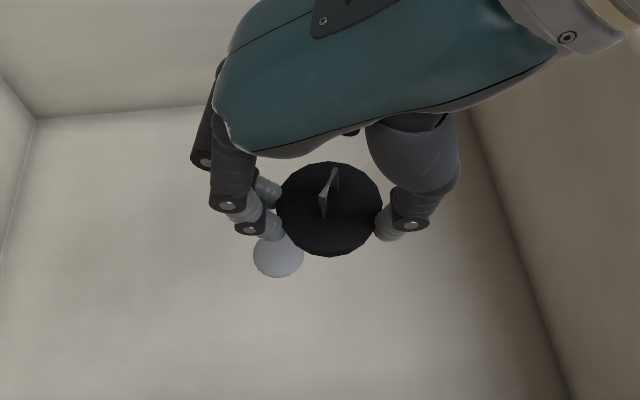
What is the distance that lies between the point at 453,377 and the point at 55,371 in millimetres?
378

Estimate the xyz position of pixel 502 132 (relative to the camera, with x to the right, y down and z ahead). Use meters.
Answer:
(0.203, -0.075, 0.522)

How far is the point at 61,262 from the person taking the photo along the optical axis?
50.5 centimetres

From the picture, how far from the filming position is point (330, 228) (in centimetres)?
22.7

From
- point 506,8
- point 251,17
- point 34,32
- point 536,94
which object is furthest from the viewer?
point 34,32

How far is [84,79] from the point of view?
1.827 ft

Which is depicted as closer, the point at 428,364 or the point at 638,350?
the point at 638,350

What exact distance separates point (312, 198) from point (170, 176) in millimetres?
368

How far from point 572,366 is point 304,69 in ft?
1.38

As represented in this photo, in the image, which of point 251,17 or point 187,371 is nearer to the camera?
point 251,17

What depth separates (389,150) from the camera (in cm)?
14.3

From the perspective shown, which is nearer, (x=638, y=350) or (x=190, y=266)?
(x=638, y=350)

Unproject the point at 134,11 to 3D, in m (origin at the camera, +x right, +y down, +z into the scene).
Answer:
(-0.192, -0.195, 0.487)

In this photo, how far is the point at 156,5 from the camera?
484mm

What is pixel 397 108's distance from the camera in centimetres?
13.0

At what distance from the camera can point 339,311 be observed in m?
0.48

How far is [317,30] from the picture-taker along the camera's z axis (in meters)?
0.13

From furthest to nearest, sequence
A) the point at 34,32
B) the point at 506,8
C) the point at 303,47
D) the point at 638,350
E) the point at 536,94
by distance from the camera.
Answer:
the point at 34,32 > the point at 536,94 > the point at 638,350 > the point at 303,47 > the point at 506,8

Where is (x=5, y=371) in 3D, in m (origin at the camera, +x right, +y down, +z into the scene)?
(-0.300, 0.163, 0.448)

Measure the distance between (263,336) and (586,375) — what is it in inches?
11.52

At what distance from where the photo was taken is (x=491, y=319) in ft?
1.55

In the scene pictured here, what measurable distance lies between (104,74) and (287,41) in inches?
19.31

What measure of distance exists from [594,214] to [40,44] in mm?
567
